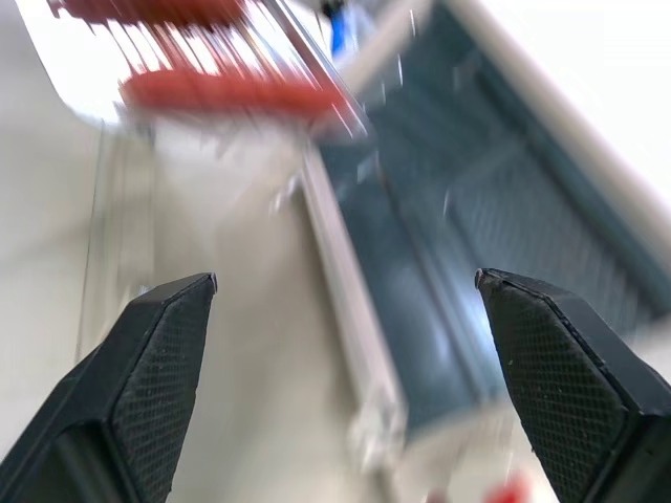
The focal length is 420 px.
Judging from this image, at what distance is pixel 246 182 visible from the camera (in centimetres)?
37.0

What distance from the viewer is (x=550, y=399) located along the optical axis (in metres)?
0.07

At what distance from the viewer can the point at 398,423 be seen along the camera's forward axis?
24.8 centimetres

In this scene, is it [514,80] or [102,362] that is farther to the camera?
[514,80]

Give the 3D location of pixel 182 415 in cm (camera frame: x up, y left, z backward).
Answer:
(-3.2, 2.8, -7.9)

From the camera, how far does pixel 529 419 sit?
0.08 metres

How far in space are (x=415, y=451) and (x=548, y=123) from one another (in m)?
0.19

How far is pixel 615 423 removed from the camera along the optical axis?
0.194 ft

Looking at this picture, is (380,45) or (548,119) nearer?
(548,119)

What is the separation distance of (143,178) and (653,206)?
0.965 feet

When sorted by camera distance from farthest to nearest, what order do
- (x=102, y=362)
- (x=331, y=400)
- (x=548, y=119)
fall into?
(x=331, y=400), (x=548, y=119), (x=102, y=362)

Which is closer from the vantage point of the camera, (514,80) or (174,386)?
(174,386)

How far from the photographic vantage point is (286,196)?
39.4 cm

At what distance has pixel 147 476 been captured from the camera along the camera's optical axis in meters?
0.07

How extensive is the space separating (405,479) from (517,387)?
183mm

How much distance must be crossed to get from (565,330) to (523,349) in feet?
0.04

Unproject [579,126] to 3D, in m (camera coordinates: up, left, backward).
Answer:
(0.056, -0.113, -0.186)

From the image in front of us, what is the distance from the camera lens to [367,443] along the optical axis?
0.867 feet

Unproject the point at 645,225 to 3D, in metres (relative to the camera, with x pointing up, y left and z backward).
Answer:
(0.010, -0.129, -0.168)

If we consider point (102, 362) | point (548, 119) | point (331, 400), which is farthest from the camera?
point (331, 400)

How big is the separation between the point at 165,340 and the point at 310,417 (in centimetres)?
20.3

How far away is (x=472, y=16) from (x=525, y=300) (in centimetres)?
22.5

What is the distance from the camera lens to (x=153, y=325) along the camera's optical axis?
0.07 metres
